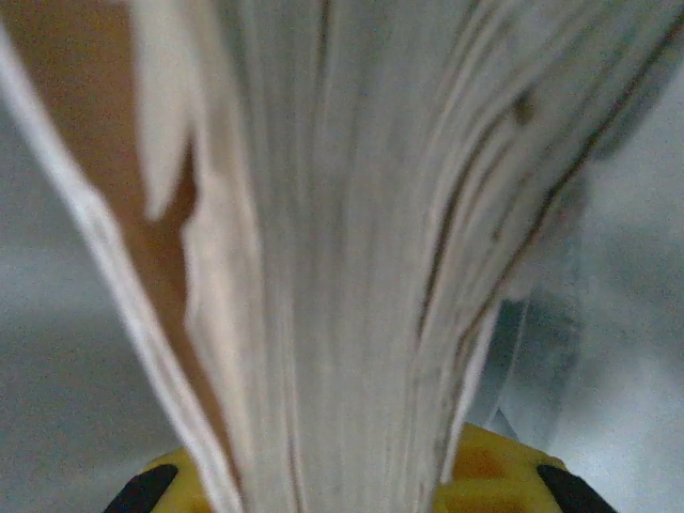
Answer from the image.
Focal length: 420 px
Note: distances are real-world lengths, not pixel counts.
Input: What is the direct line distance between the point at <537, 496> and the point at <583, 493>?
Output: 0.8 cm
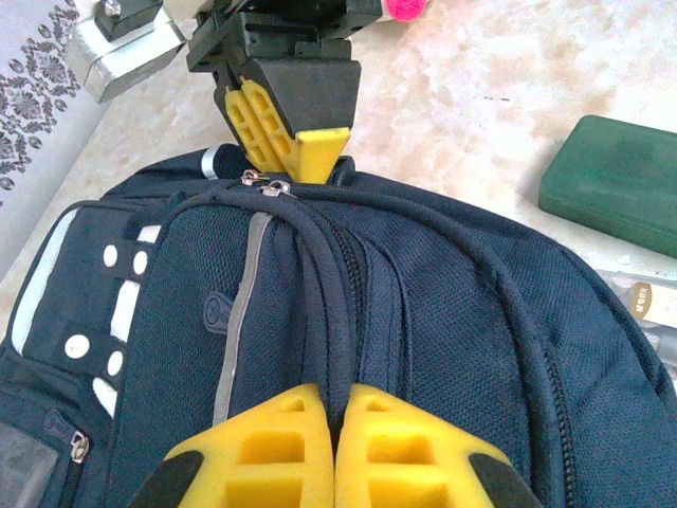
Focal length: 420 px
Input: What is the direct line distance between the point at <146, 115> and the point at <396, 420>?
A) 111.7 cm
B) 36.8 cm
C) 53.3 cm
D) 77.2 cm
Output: C
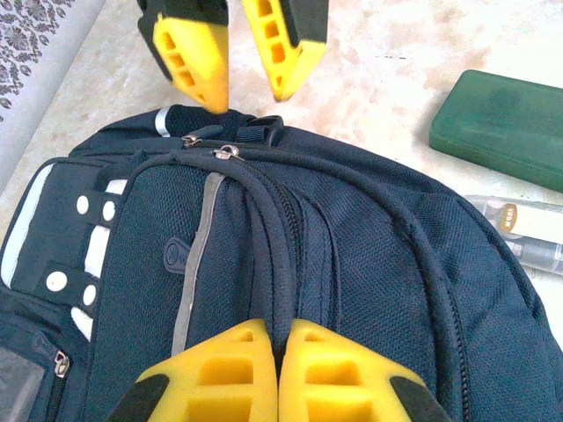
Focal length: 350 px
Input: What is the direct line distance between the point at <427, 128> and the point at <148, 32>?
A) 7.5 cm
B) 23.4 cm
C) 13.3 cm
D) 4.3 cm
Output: B
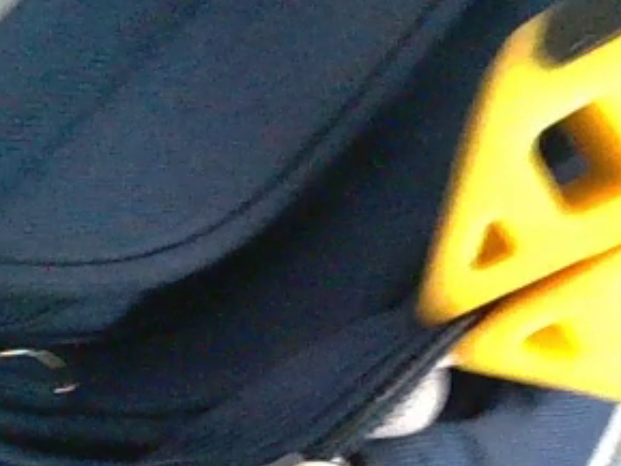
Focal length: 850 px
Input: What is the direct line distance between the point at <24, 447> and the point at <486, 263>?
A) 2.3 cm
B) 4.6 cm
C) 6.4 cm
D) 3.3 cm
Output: C
